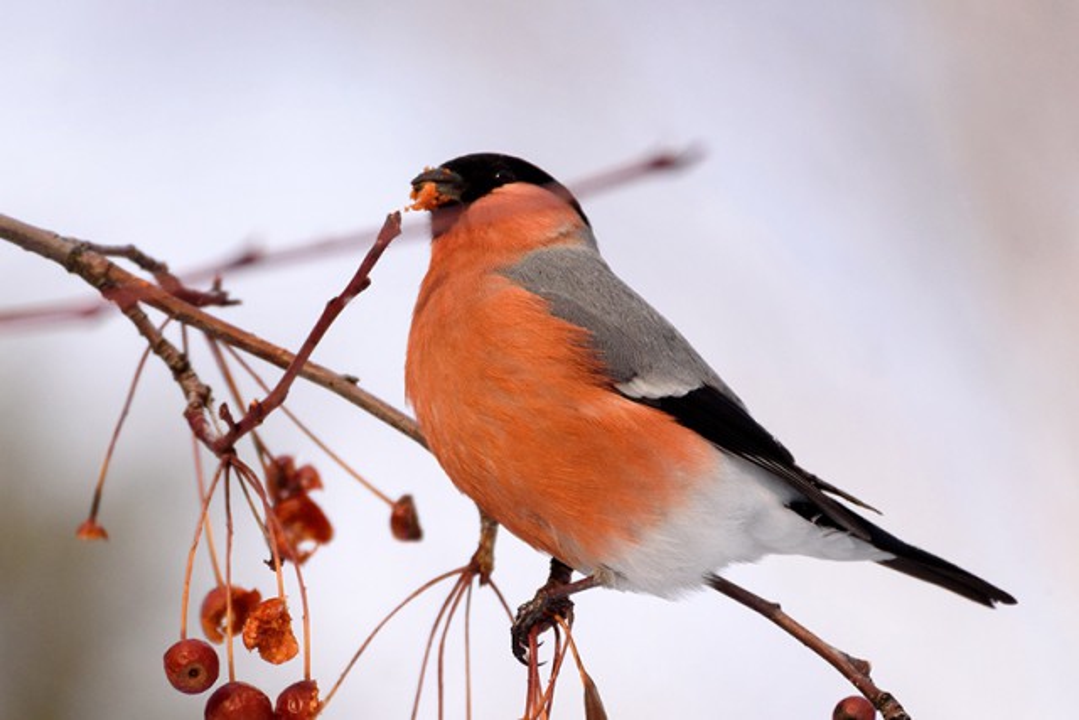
[request] which is nearer, the bird or the berry stem seen at (194,548)
a. the bird b. the berry stem
[reply] b.
[request] distance from camera to the spot at pixel (508,231)?
a. 47.8 centimetres b. 24.4 centimetres c. 12.4 centimetres
[reply] a.
[request] Checking: how far is the spot at pixel (572,274) from my camera right now?
a. 81.1 centimetres b. 27.3 centimetres c. 47.0 centimetres d. 15.8 centimetres
[reply] c.
[request] More than 94 centimetres between the camera and the spot at pixel (547,368)?
a. No b. Yes
[reply] a.
[request] depth of the spot at pixel (499,167)
a. 69.5 centimetres b. 47.9 centimetres
[reply] b.
[request] Please compute the straight-line distance between the bird seen at (602,407) and the berry stem seen at (194,548).
a. 11.9 centimetres b. 42.7 centimetres c. 6.2 centimetres d. 22.5 centimetres
[reply] a.
